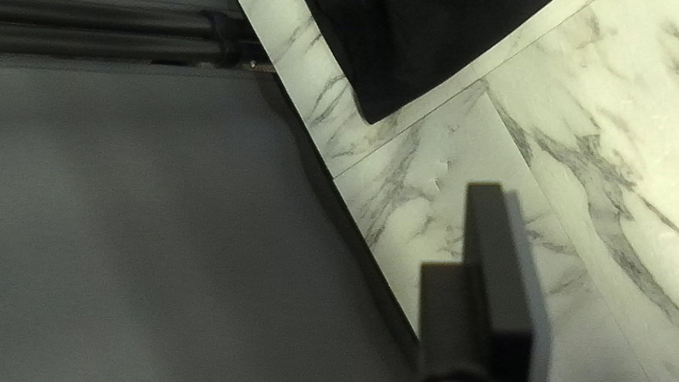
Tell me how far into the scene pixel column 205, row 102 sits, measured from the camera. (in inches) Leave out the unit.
29.7

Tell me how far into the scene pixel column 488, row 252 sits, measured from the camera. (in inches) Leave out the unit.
4.7

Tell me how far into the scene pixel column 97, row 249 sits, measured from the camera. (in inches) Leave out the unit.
23.1

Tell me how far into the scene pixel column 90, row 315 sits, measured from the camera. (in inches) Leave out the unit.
21.9

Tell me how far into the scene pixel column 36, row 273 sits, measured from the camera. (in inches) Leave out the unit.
21.4

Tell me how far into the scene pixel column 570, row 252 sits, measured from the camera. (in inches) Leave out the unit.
26.8

